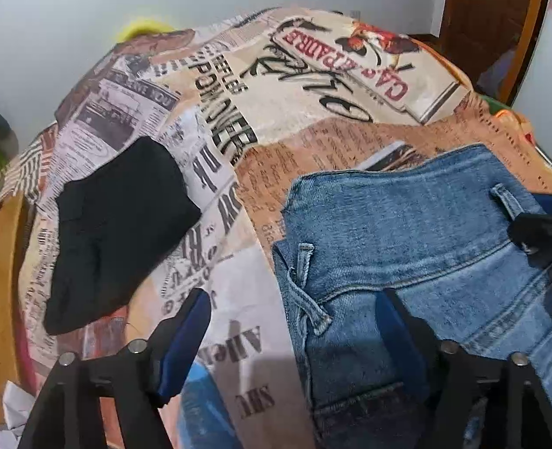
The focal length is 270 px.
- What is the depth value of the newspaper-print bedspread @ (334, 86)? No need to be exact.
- 0.30 m.
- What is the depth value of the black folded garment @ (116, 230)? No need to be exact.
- 0.29 m.
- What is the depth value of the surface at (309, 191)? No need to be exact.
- 0.15 m.
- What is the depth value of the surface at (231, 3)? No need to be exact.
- 1.01 m.
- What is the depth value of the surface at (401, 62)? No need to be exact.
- 0.35 m.
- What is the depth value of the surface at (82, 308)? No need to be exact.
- 0.24 m.
